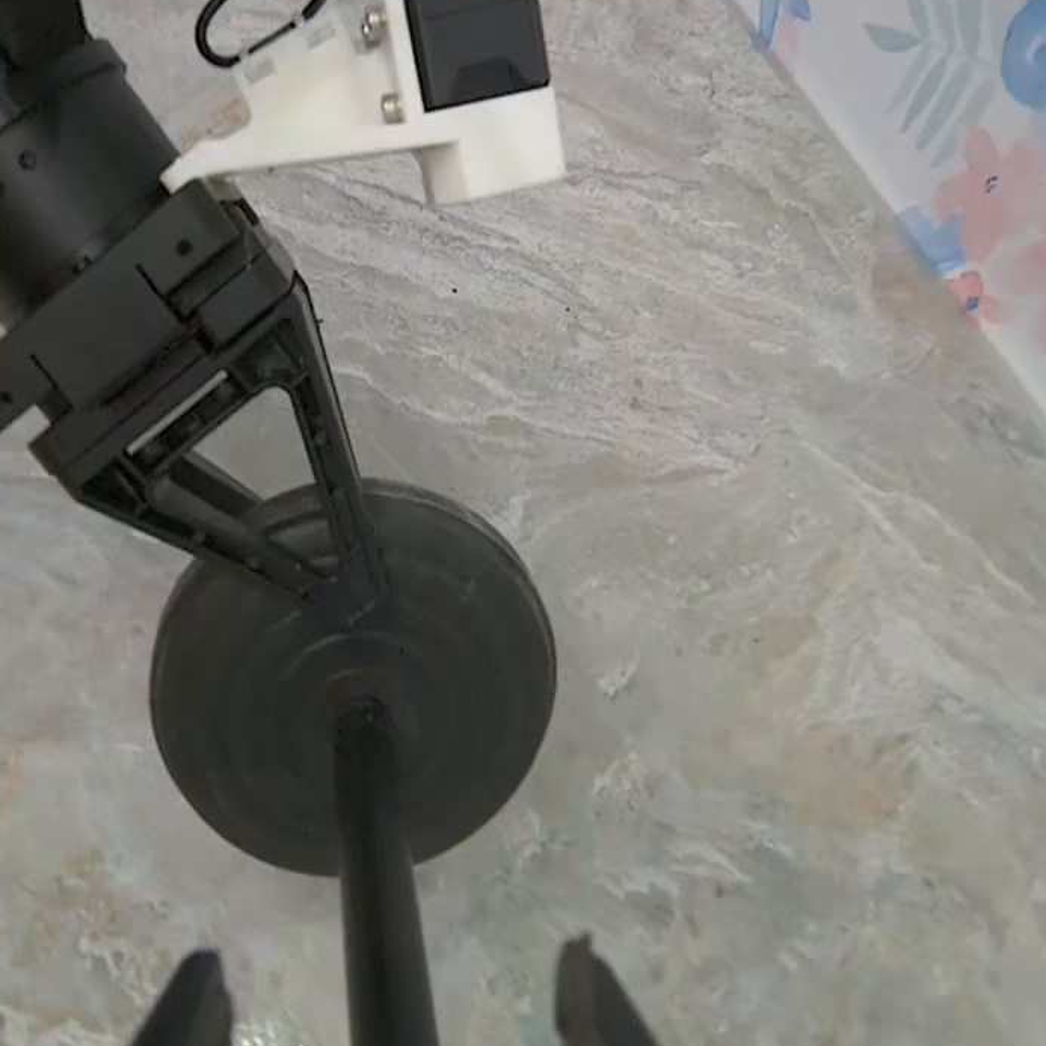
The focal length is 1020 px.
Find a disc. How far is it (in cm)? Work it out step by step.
Location: (254, 669)
Endpoints: (172, 774), (540, 603)
Size in pixels = √((540 - 172)² + (774 - 603)²) = 406 px
True size ≈ 10.5 cm
Distance = focal length × true size / size in pixels = 1020 × 10.5 / 406 = 26.4 cm
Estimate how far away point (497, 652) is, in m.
0.270
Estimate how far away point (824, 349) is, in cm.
56.1
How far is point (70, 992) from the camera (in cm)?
30.5
